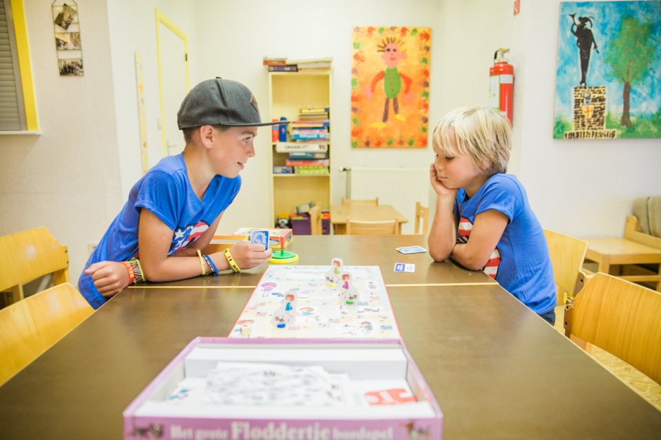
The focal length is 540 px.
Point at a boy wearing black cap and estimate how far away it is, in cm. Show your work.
Pixel: (182, 199)
Edge pixels: (97, 306), (250, 92)
Size in pixels = √((250 − 97)² + (306 − 92)²) = 263 px
True size ≈ 75.6 cm
Distance from the camera = focal length × true size ÷ size in pixels = 540 × 75.6 ÷ 263 = 155.2 cm
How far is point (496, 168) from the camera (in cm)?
167.9
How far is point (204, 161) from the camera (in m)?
1.585
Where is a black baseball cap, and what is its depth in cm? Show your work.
Pixel: (219, 106)
Edge pixels: (181, 104), (288, 121)
Size in pixels = √((288 − 181)² + (121 − 104)²) = 108 px
True size ≈ 30.7 cm
Distance from the camera = focal length × true size ÷ size in pixels = 540 × 30.7 ÷ 108 = 153.5 cm
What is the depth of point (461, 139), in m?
1.628
